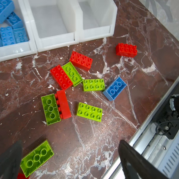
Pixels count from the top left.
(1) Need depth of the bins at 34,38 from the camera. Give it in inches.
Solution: I'd estimate 8.7 inches.
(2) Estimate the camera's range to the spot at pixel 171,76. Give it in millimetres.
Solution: Estimated at 418 millimetres.
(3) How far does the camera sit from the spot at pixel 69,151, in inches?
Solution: Depth: 9.2 inches.
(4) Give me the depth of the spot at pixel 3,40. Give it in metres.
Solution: The camera is 0.217 metres from the spot at pixel 3,40.
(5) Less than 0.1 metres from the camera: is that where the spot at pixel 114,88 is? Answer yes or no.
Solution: no
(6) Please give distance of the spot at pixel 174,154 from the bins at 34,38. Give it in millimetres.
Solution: Looks like 474 millimetres.
